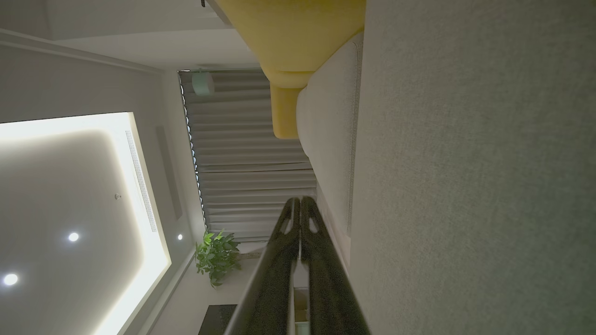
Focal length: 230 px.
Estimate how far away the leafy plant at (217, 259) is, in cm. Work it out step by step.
True size: about 71.3 cm
Endpoints: (215, 237), (220, 285)
Apparent size = sqrt((220 - 215)^2 + (285 - 237)^2) = 48 px
Depth = focal length * true size / apparent size = 230 * 71.3 / 48 = 341.6 cm
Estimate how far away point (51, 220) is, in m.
1.799
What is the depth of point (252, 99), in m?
3.539
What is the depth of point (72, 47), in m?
1.710
